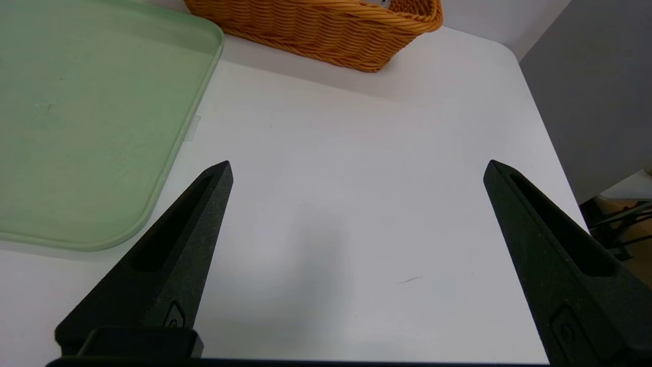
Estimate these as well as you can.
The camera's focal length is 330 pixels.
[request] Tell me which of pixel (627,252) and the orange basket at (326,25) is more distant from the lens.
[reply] pixel (627,252)
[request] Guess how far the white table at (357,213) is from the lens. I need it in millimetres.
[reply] 277 mm
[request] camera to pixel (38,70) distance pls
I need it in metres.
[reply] 0.277 m
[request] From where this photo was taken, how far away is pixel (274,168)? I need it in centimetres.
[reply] 28.2 cm
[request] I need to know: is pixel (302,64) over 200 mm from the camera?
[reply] yes
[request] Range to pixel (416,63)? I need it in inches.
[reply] 16.8 in
